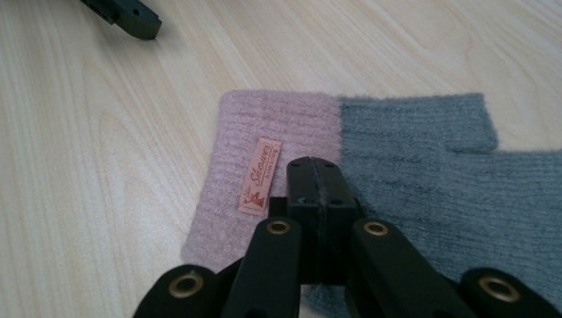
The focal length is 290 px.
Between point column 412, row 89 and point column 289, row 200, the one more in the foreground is point column 289, row 200.
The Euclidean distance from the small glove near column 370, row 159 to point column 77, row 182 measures 136 mm.
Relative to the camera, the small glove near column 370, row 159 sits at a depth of 123 mm.
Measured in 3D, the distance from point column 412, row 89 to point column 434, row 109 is 14 mm.
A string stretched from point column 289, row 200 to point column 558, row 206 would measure 109 mm.
